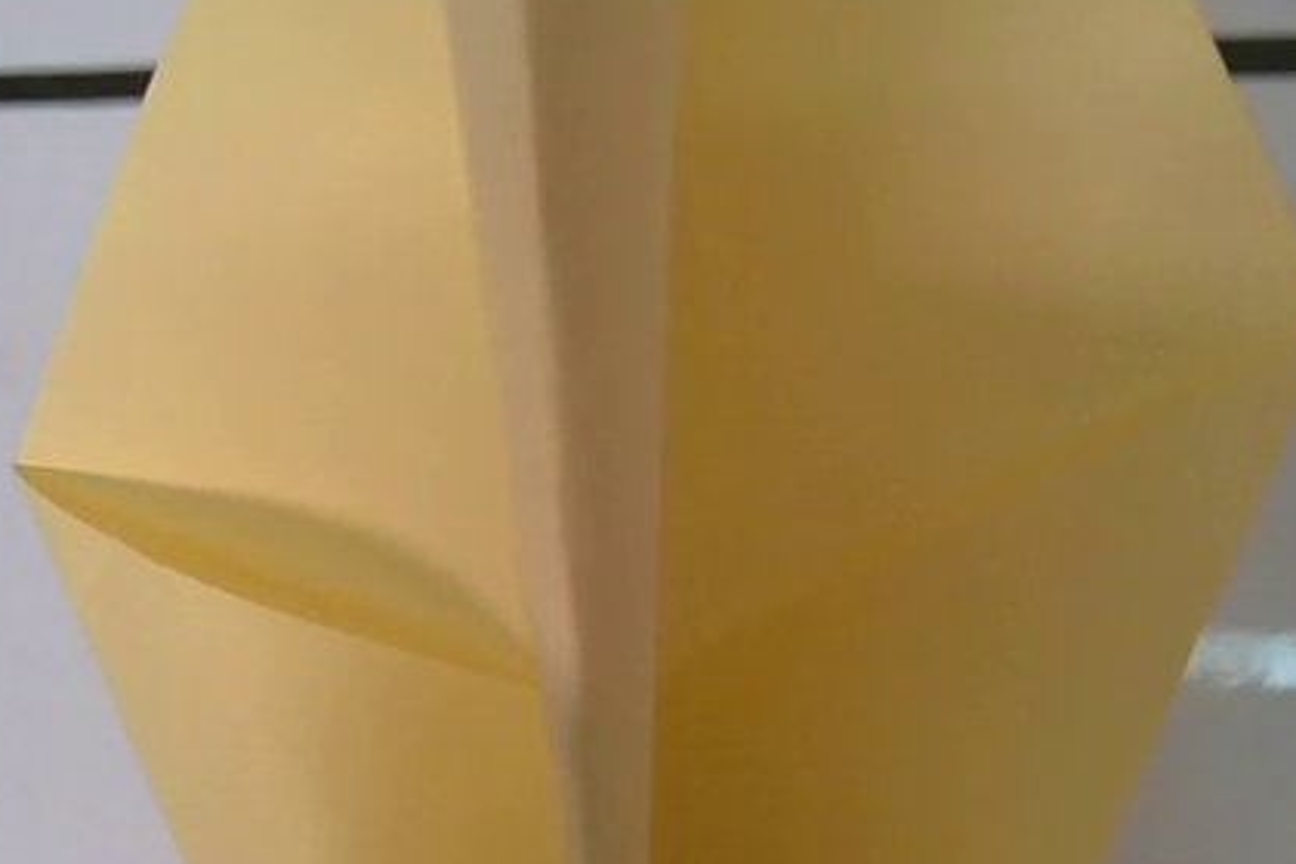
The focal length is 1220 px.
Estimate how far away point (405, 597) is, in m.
0.09
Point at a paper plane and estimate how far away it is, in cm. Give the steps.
Pixel: (905, 455)
Endpoints: (93, 233), (1188, 644)
Size in pixels = sqrt((1188 - 93)^2 + (644 - 233)^2) = 1170 px
Physical size ≈ 9.1 cm
Distance = focal length * physical size / size in pixels = 1220 * 9.1 / 1170 = 9.5 cm
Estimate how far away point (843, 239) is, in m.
0.09
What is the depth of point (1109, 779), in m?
0.10
